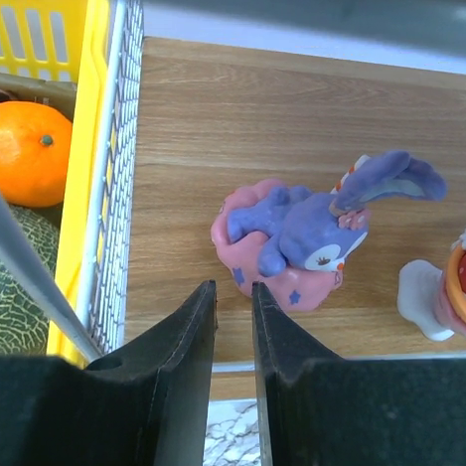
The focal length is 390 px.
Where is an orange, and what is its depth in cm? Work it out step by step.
Location: (19, 139)
Edges: (10, 202), (22, 102)
Size in pixels = √((22 - 10)² + (202 - 102)²) = 101 px
True size ≈ 6.8 cm
Depth = focal length × true size / size in pixels = 390 × 6.8 / 101 = 26.3 cm
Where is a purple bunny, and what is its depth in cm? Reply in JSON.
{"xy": [314, 229], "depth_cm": 13.5}
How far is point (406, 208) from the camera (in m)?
0.212
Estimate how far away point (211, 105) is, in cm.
21.6
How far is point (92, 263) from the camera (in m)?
0.099
